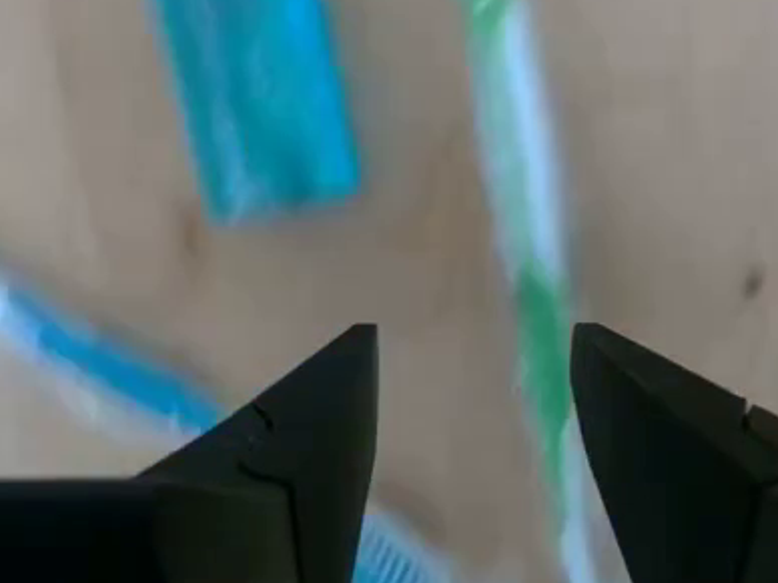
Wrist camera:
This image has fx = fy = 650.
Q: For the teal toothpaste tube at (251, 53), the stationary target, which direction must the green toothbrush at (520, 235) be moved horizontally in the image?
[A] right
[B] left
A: [B]
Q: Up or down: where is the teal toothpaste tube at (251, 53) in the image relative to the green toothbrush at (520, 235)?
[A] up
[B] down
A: [A]
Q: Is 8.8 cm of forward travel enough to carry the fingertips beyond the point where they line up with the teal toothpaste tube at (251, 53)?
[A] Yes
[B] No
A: [A]
